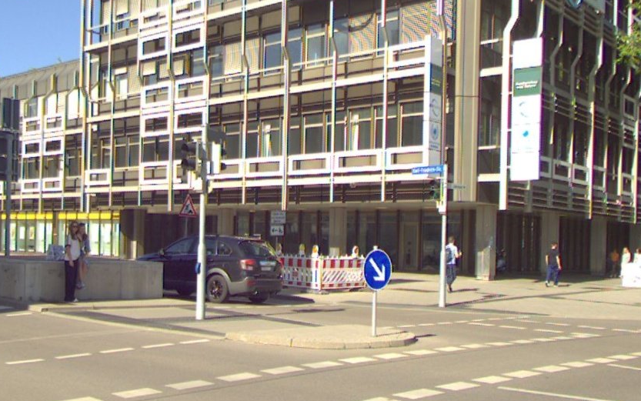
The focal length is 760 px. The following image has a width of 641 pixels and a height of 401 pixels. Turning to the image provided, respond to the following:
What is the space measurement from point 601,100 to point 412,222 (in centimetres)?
1101

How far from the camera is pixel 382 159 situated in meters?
32.0

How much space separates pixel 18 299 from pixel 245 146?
1163 inches

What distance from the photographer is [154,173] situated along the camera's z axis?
136ft

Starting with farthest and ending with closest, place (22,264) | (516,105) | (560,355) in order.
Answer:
(516,105)
(22,264)
(560,355)

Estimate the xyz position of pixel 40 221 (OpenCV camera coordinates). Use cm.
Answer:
(-2008, 137, 5263)

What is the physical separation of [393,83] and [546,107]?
810 cm

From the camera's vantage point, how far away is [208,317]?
13930mm

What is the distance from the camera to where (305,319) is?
47.8 ft

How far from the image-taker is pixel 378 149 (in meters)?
32.1

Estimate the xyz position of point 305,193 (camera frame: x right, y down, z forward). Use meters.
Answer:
(-0.78, -0.29, 35.37)

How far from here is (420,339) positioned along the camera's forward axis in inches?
476

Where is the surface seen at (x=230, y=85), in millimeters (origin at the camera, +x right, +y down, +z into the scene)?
(-4559, -5513, 38308)

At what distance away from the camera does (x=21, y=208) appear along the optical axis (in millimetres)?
51459

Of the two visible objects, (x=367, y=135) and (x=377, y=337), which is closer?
(x=377, y=337)

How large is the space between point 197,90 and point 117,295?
79.9 ft

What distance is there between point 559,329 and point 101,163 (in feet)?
113

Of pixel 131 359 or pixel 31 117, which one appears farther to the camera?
pixel 31 117

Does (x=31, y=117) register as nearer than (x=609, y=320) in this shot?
No

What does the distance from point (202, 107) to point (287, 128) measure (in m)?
5.63

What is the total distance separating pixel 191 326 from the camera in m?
12.3

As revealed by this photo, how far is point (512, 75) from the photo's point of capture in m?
30.9

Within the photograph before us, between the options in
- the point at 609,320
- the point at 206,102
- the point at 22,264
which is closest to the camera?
the point at 22,264
